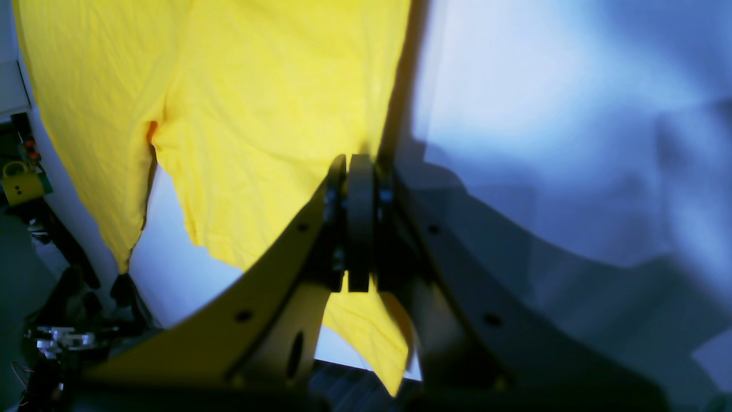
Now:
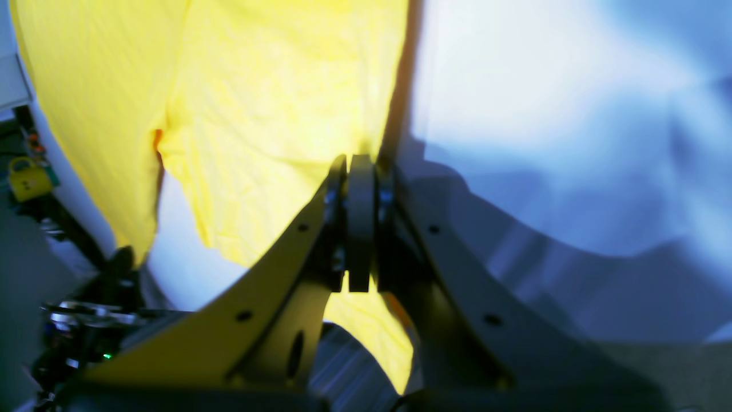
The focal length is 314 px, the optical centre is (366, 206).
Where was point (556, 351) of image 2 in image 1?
on the gripper
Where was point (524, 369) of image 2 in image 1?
on the gripper
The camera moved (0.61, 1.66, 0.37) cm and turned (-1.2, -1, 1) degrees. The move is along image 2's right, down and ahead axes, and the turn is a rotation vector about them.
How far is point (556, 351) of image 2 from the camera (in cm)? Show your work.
Match in image 1: it moves with the camera, so can't triangulate
Estimated depth ~ 5.2 cm
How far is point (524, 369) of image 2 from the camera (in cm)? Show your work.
Match in image 1: it moves with the camera, so can't triangulate
Estimated depth ~ 4.8 cm
